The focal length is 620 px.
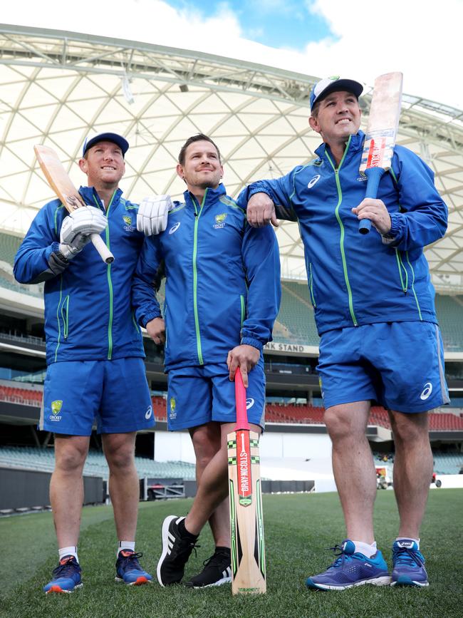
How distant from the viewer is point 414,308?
336cm

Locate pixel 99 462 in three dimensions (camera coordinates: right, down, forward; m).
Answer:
(-6.93, 8.06, 32.38)

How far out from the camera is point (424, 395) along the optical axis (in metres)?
3.22

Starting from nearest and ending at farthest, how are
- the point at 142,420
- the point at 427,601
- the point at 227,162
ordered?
the point at 427,601 < the point at 142,420 < the point at 227,162

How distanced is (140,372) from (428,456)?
1883mm

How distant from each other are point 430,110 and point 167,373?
23.4 meters

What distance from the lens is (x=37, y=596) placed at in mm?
3107

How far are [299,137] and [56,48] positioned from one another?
1344 centimetres

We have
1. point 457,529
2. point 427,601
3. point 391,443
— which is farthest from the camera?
point 391,443

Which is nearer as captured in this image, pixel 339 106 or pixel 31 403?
pixel 339 106

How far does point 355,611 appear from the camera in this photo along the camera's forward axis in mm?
2307

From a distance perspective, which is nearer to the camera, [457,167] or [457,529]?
[457,529]

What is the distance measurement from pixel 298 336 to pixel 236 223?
44345 mm

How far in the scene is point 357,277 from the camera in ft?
11.4

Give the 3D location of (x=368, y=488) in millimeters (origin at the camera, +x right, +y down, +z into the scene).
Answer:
(715, 936, 3223)

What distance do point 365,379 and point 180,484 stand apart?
80.3ft

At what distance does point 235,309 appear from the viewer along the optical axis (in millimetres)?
3740

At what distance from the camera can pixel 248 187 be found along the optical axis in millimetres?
3865

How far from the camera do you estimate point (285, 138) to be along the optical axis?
31125 millimetres

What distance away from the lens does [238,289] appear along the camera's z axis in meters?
3.80

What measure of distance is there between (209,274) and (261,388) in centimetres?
76

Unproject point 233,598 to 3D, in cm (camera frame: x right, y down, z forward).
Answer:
(1, 126, 270)

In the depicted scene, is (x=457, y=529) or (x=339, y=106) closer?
(x=339, y=106)
